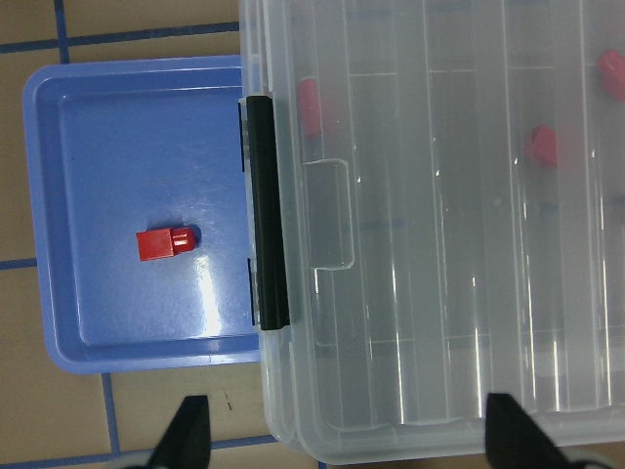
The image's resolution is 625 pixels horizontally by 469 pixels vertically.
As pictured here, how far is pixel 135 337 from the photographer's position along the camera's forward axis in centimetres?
52.3

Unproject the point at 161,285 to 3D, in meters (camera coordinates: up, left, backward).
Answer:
(-0.060, 0.179, -0.520)

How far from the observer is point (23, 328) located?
0.518 metres

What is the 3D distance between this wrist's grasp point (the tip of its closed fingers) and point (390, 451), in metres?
0.225

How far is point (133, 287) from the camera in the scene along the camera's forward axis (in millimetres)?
519

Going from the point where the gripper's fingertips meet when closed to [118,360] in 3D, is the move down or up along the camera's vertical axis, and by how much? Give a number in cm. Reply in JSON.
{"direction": "down", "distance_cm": 8.2}

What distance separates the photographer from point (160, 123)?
0.511 m

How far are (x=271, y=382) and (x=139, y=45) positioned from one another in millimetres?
400

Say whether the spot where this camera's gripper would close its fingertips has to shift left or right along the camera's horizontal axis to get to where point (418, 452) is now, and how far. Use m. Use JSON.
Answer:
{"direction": "right", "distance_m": 0.067}

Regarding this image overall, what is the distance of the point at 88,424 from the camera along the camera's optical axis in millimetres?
527

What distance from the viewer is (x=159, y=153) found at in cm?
51.3

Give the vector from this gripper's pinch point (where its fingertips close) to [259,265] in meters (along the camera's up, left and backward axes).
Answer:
(0.034, 0.056, -0.187)

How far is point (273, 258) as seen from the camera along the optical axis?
34.8cm

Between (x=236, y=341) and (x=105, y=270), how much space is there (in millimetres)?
171

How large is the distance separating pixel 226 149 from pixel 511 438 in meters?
0.447

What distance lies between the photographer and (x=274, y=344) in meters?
0.354

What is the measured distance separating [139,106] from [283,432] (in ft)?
1.245

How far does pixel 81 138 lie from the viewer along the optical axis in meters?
0.509

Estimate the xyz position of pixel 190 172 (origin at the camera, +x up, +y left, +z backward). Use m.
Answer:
(0.070, 0.143, -0.515)

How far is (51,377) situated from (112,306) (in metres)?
0.111

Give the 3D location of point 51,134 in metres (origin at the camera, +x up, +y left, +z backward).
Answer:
(0.111, 0.295, -0.502)

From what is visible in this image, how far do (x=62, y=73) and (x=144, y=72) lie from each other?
87mm

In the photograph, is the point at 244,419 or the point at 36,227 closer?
the point at 36,227
